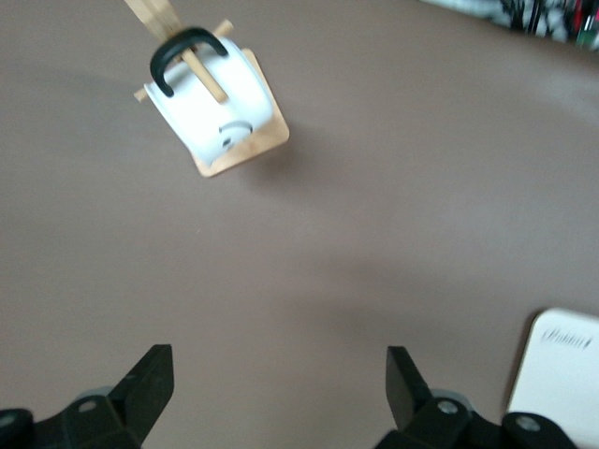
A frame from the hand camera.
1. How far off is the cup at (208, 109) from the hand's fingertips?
23 cm
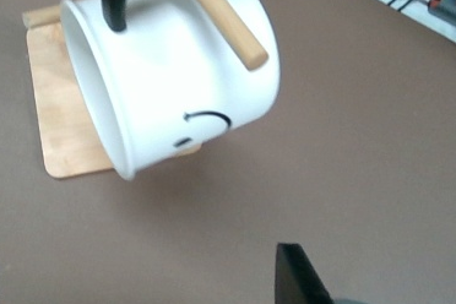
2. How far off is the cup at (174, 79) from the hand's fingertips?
8 cm
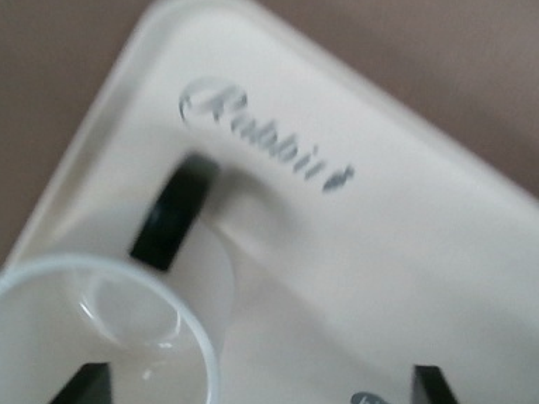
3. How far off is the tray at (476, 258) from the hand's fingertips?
15 cm
